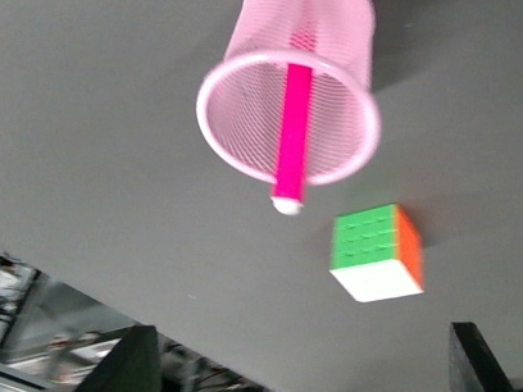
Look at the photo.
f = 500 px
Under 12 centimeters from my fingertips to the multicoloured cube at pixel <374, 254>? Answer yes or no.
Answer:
No
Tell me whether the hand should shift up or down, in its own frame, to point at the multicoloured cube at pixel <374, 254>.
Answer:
Move the gripper down.
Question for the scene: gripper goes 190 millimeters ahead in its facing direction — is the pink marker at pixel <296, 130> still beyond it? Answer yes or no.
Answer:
No
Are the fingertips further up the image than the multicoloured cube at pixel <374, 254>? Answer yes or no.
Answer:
No.
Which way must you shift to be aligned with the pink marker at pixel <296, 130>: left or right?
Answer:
I'd say left.
